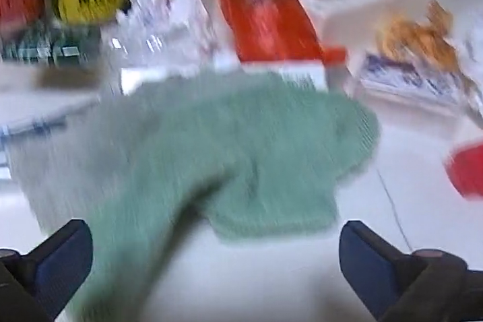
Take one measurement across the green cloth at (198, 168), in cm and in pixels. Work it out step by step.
Actual span ~ 9.3 cm
Edge pixels: (155, 82), (235, 240)
Span in pixels = sqrt((235 - 155)**2 + (240 - 82)**2) = 177 px
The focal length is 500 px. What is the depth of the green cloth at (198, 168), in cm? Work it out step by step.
Distance = focal length * actual span / span in pixels = 500 * 9.3 / 177 = 26.3 cm
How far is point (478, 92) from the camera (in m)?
0.347
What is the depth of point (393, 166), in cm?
31.8
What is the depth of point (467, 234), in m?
0.268
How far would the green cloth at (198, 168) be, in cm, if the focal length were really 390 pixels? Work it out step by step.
Distance = focal length * actual span / span in pixels = 390 * 9.3 / 177 = 20.5 cm
